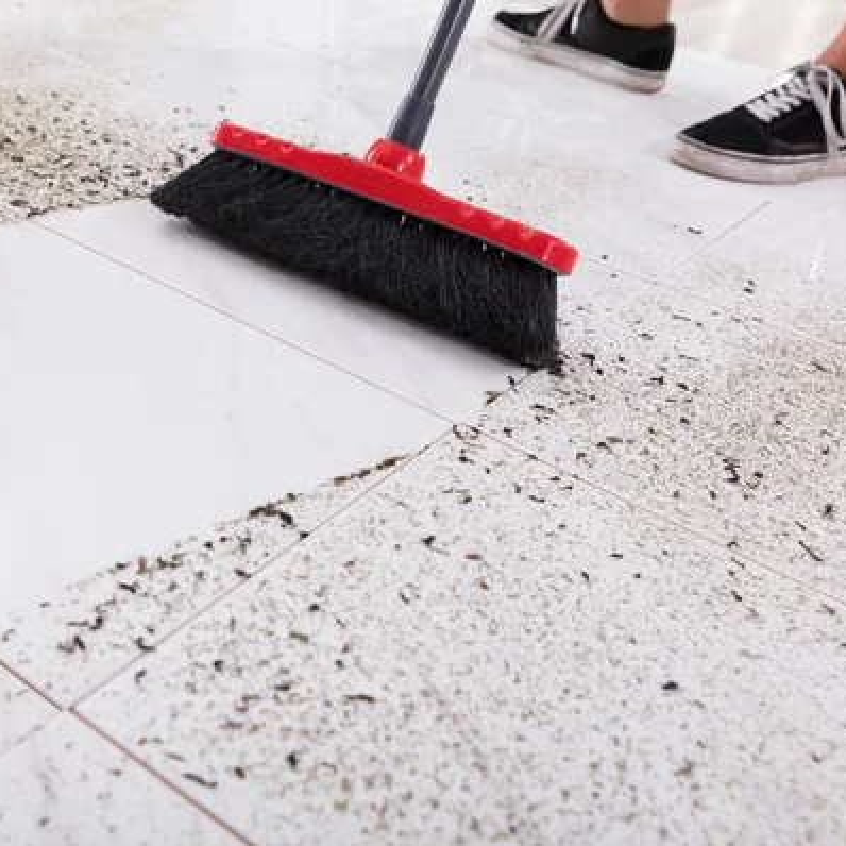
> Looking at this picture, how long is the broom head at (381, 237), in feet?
0.9
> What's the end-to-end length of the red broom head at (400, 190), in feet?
0.9
